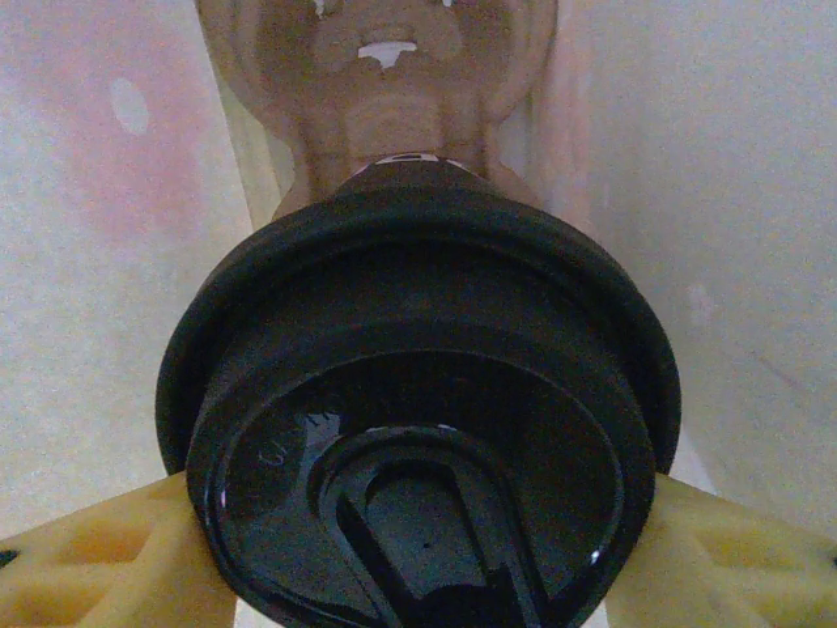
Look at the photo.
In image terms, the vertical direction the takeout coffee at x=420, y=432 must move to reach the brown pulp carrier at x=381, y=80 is up.
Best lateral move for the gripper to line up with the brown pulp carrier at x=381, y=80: left.
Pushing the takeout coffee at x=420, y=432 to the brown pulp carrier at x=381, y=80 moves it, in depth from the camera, farther
